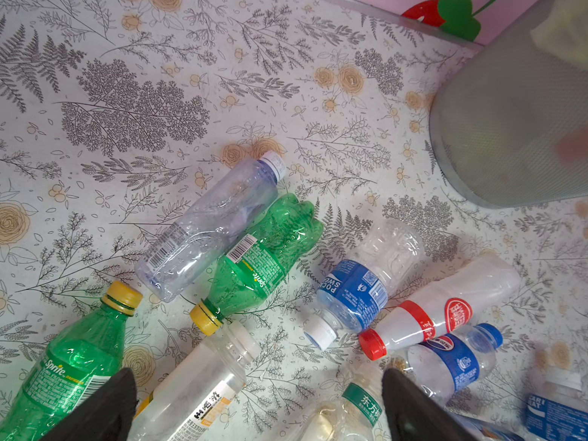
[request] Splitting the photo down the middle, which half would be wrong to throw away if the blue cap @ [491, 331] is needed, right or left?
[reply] Right.
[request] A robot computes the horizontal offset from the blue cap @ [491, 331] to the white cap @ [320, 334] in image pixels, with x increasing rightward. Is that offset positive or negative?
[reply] Negative.
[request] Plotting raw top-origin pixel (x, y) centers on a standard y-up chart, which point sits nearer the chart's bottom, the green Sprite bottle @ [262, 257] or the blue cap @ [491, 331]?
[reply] The green Sprite bottle.
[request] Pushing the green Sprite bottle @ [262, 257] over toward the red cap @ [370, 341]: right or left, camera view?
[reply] Right.
